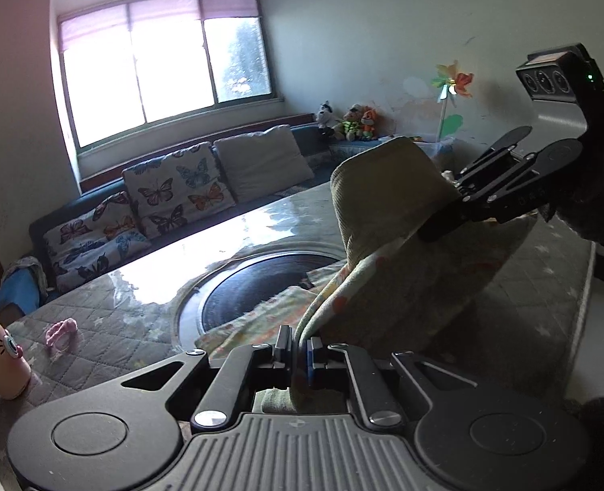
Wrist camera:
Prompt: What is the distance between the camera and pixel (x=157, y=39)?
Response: About 2.03 metres.

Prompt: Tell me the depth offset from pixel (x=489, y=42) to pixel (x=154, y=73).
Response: Pixel (x=154, y=73) sits 1.02 metres further back.

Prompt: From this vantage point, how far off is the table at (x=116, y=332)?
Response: 0.36 metres.

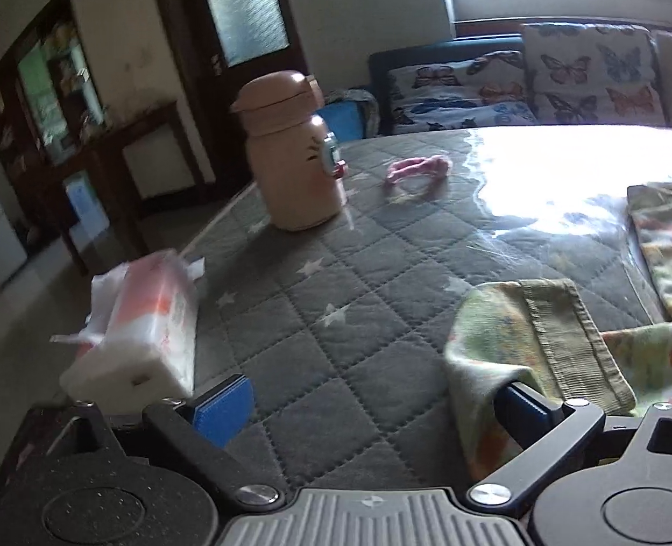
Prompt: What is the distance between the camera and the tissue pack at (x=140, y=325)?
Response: About 0.23 metres.

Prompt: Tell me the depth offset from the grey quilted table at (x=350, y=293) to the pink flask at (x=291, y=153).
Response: The pink flask at (x=291, y=153) sits 0.06 metres further back.

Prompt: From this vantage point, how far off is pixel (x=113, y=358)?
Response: 0.22 metres.

